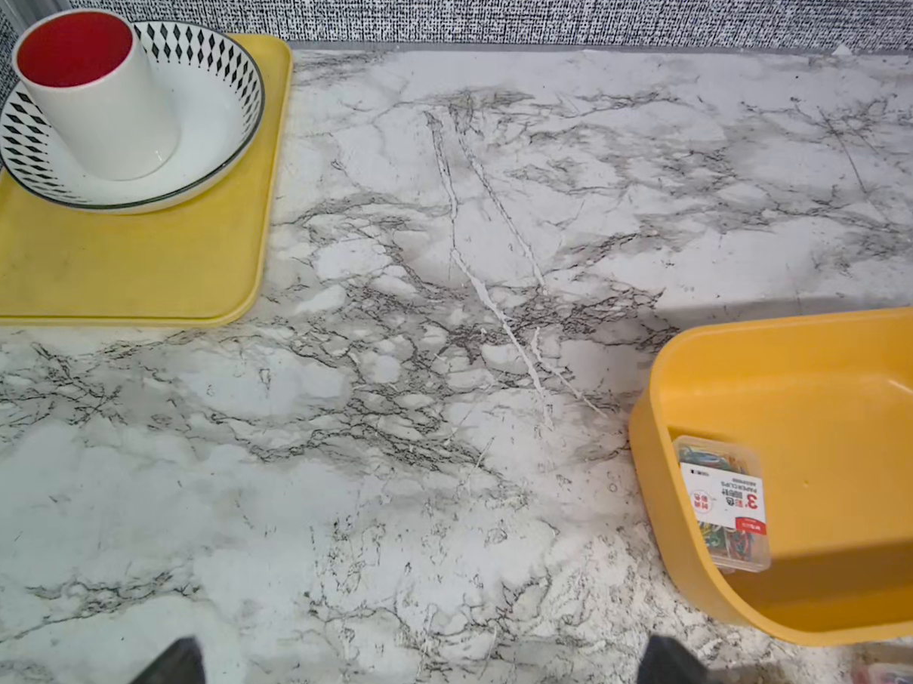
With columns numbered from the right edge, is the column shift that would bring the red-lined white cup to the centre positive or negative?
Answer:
negative
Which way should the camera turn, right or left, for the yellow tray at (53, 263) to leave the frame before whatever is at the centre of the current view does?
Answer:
right
